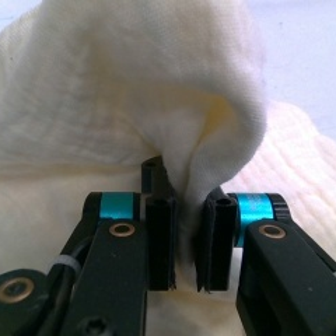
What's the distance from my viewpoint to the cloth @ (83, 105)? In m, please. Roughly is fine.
0.10

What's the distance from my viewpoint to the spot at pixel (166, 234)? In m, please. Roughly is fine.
0.08

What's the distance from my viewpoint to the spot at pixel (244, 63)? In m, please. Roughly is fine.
0.08

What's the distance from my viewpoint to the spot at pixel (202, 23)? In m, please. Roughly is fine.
0.08

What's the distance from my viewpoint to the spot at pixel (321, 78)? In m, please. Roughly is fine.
0.23

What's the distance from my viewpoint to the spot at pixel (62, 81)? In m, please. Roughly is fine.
0.09

